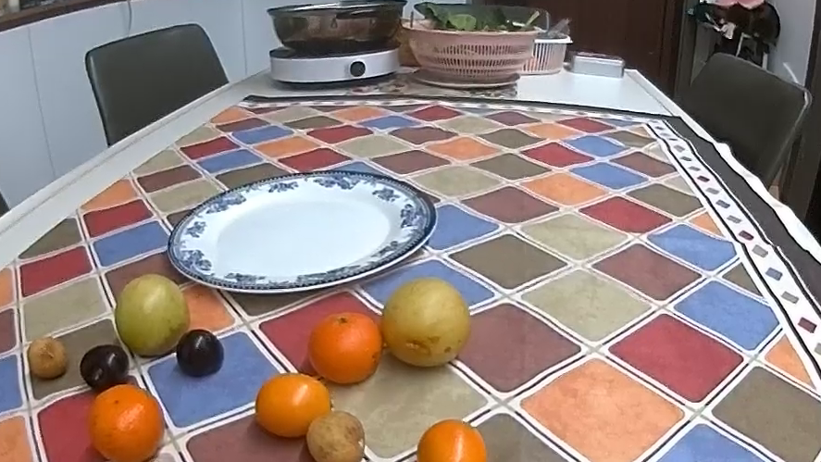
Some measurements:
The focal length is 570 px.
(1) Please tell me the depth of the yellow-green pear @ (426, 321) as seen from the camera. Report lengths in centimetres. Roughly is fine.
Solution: approximately 29 centimetres
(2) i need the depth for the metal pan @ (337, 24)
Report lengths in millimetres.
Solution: approximately 890 millimetres
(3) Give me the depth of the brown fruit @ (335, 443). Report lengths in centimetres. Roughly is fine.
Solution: approximately 24 centimetres
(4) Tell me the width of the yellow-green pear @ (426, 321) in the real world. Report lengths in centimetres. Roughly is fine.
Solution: approximately 5 centimetres
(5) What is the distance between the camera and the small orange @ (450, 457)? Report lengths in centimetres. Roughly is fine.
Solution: approximately 23 centimetres
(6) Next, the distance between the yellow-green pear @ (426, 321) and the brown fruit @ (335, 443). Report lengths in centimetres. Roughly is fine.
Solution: approximately 8 centimetres
